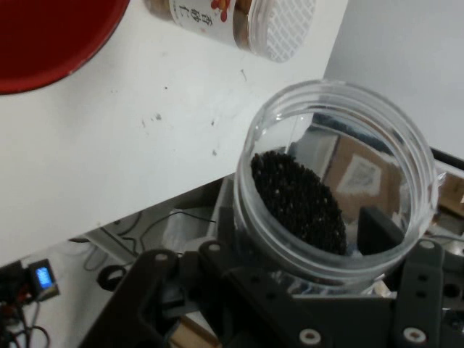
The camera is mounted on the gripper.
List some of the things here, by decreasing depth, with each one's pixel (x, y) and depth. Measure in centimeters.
- black device with blue display: [44, 286]; 71.5 cm
- red bowl: [43, 42]; 24.4 cm

